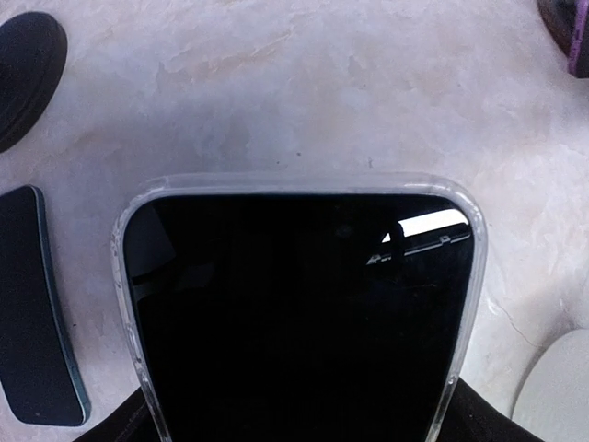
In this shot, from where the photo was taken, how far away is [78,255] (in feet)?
0.500

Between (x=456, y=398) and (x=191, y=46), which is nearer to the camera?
(x=456, y=398)

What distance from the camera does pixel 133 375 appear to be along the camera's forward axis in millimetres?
149

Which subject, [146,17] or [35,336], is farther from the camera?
[146,17]

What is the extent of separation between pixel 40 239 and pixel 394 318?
184 millimetres

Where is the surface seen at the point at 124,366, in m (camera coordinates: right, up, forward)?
(-0.093, -0.079, 0.149)

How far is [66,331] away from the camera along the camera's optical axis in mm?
148

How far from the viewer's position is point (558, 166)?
0.563 feet

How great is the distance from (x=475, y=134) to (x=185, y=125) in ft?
0.543

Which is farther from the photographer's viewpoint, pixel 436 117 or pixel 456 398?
pixel 436 117

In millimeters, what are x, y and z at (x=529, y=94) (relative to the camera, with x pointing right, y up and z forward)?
(164, 89, 175)

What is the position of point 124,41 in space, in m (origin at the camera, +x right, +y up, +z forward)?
(-0.107, 0.113, 0.163)

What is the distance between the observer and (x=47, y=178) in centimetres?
15.4

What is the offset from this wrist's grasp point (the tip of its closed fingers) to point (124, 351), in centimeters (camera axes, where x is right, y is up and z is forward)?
(-9.3, -1.9, 5.6)

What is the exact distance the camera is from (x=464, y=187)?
0.166 m

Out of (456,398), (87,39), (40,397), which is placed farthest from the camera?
(87,39)

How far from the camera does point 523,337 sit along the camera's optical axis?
161 millimetres

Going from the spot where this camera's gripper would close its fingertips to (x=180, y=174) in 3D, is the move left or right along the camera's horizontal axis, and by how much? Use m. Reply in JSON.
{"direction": "left", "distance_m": 0.060}

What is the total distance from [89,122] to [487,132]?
0.780ft

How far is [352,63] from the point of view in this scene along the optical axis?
0.168m

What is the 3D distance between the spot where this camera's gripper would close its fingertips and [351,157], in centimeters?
11.2

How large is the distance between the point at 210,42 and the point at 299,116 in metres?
0.071

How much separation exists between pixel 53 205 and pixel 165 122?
3.30 inches

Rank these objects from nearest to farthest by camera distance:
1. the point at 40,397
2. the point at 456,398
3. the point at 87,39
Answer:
the point at 456,398 → the point at 40,397 → the point at 87,39

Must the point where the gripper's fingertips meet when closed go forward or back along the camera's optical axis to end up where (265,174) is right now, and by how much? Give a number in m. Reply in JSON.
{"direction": "forward", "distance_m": 0.066}

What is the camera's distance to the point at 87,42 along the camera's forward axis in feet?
0.532

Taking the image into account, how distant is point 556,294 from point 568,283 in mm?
15
